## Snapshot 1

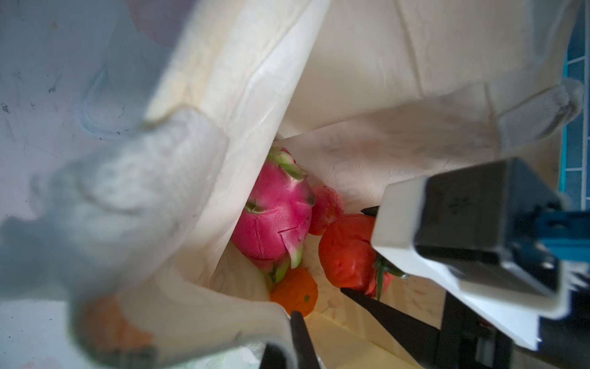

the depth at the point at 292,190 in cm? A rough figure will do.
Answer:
I'd say 17 centimeters.
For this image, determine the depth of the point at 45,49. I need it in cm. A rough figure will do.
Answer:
It's about 21 centimeters away.
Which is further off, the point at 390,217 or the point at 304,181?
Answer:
The point at 304,181 is further away.
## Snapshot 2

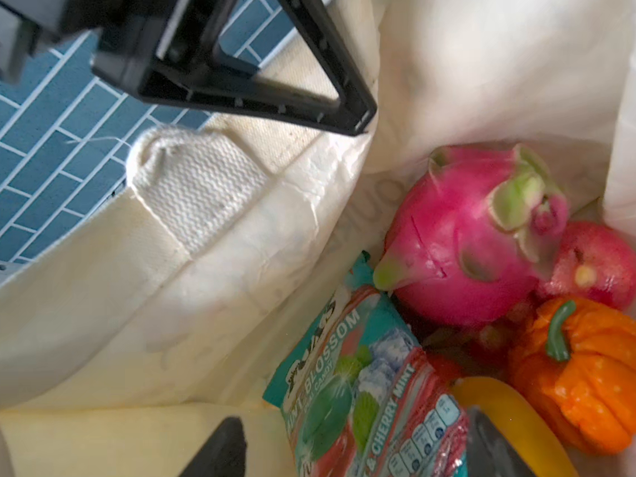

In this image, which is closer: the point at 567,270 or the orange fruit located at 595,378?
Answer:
I'd say the orange fruit located at 595,378.
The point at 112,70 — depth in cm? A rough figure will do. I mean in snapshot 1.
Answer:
23 centimeters from the camera.
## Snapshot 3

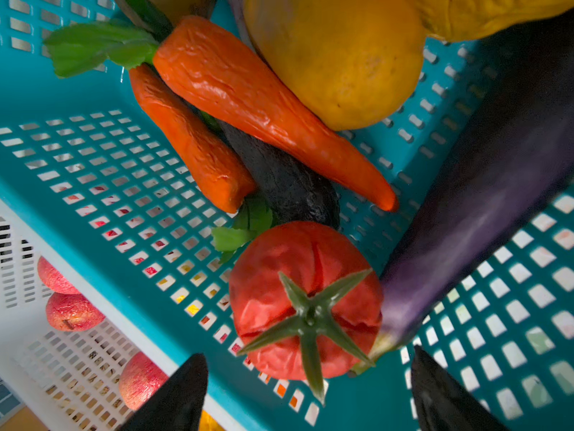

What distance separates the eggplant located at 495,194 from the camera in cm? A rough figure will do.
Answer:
Around 10 centimeters.
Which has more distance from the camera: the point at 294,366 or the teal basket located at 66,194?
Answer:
The teal basket located at 66,194 is the more distant one.
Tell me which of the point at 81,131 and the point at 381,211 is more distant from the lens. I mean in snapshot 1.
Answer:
Looks like the point at 81,131.
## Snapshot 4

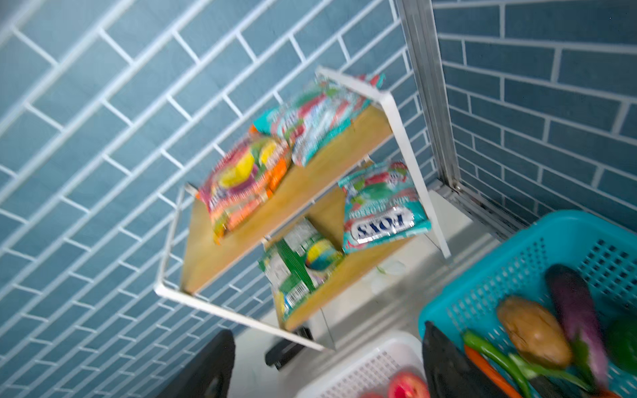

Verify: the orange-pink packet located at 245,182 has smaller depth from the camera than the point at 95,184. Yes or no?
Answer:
Yes.
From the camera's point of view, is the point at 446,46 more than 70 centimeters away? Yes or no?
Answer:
No.
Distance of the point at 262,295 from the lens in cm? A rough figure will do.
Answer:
I'd say 61 centimeters.
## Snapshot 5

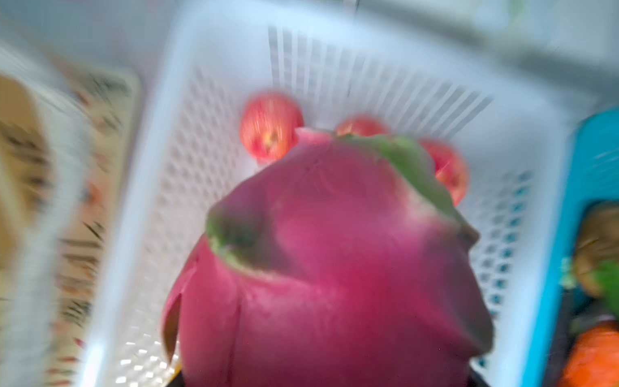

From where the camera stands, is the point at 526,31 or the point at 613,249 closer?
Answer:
Going with the point at 613,249.
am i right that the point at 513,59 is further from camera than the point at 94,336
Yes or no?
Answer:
Yes.
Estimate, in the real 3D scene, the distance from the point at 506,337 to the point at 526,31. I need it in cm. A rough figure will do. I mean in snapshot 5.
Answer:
30 centimeters
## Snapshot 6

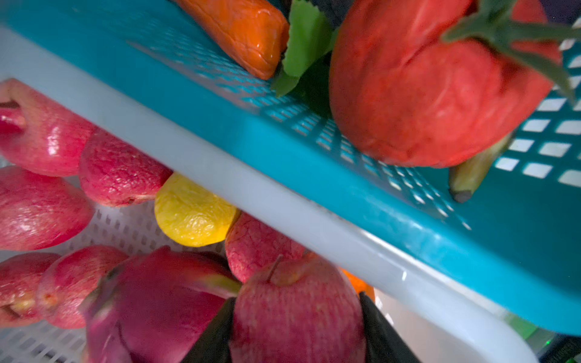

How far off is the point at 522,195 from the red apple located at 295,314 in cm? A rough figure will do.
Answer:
It's about 12 centimeters.
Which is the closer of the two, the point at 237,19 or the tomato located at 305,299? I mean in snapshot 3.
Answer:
The tomato located at 305,299 is nearer the lens.
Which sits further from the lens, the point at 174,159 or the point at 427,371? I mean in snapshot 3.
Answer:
The point at 174,159 is further away.
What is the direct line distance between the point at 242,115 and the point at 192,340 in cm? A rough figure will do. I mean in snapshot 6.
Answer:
Roughly 12 centimeters in a straight line.
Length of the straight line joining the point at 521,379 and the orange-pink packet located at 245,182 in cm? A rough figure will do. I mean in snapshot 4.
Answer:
I'd say 44 centimeters.
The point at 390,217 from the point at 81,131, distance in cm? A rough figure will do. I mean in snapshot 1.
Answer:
They're about 31 centimeters apart.
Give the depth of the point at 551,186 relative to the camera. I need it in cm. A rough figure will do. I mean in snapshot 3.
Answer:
It's roughly 9 centimeters from the lens.
